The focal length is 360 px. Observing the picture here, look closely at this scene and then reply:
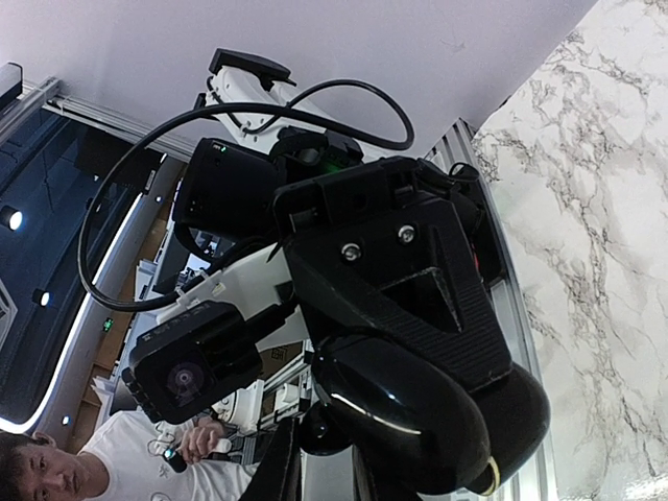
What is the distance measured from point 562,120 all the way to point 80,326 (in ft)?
16.44

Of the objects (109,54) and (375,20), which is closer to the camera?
(375,20)

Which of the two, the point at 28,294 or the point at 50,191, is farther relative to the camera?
the point at 50,191

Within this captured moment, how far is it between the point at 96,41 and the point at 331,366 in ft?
2.20

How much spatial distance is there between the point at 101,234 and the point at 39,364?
75.30 inches

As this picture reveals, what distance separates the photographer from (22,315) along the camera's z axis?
10.465ft

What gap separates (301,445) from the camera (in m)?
0.09

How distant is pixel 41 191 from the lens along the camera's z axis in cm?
337.5

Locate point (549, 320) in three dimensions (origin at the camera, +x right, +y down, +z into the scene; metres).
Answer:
(0.208, 0.068, 0.285)

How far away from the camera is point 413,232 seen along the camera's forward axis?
124mm

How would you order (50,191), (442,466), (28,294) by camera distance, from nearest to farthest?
(442,466), (28,294), (50,191)

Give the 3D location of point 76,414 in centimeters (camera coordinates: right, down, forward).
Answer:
(-339.1, 227.5, 373.4)

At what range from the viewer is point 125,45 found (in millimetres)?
477

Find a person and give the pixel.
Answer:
(63,470)

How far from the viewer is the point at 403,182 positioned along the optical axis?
13.7cm

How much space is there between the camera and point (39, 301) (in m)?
3.40

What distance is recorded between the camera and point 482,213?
0.41 m

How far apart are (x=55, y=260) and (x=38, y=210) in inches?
26.91
